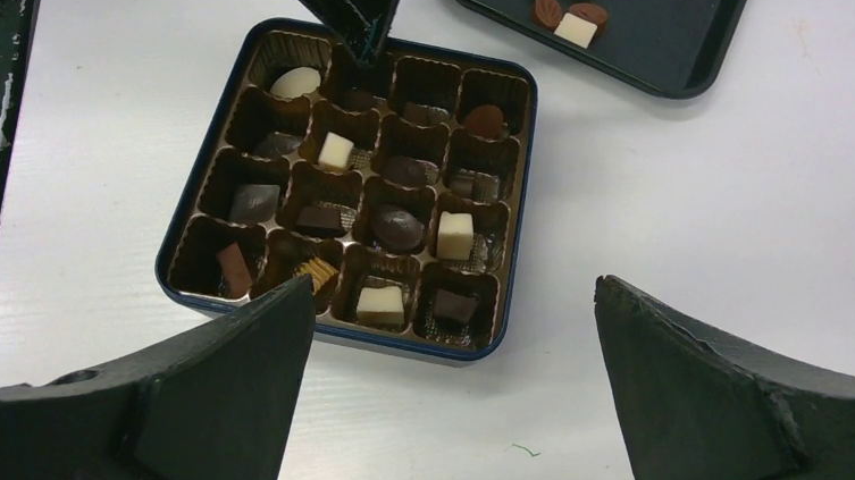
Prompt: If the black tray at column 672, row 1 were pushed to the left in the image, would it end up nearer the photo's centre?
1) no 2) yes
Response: 2

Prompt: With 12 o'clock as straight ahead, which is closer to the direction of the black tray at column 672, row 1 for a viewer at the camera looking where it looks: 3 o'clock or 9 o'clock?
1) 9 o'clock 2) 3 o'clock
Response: 2

